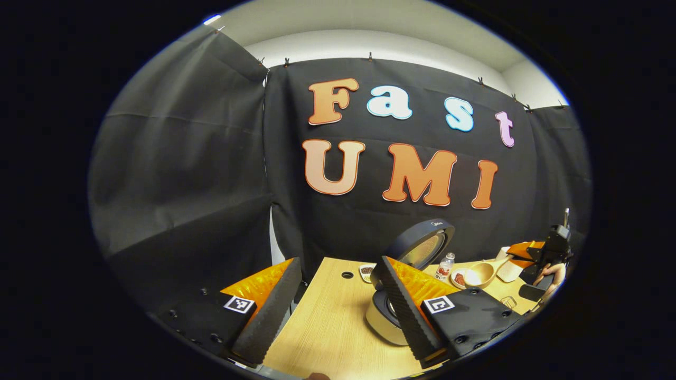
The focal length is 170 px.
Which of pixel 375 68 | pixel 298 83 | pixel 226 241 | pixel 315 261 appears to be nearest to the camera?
pixel 226 241

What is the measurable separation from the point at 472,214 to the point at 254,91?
143.6cm

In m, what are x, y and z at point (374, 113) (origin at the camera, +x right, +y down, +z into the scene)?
(0.186, -0.450, 0.732)

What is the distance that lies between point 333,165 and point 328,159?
1.72 inches

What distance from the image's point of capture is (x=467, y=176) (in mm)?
675

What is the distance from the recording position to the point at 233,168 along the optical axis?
648 millimetres

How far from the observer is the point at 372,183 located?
2.596 feet

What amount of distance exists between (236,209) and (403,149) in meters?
0.83

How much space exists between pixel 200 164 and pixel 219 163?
4.17 inches

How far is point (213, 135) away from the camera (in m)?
0.52

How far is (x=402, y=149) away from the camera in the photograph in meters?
0.72

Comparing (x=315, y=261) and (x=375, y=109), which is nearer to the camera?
(x=375, y=109)

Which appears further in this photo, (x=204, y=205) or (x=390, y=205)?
(x=390, y=205)

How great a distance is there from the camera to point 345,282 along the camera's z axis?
0.65 m

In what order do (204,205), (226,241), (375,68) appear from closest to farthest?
(204,205), (226,241), (375,68)

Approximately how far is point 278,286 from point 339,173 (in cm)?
75.8

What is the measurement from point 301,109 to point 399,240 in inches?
33.95

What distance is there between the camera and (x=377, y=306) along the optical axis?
330 mm

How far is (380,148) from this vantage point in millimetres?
750

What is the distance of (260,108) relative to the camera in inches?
31.09

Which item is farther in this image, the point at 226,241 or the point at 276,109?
the point at 276,109

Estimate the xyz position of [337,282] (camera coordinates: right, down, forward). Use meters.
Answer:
(0.001, 0.445, 0.647)

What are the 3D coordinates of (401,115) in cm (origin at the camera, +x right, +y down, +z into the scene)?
(31.8, -43.8, 70.6)
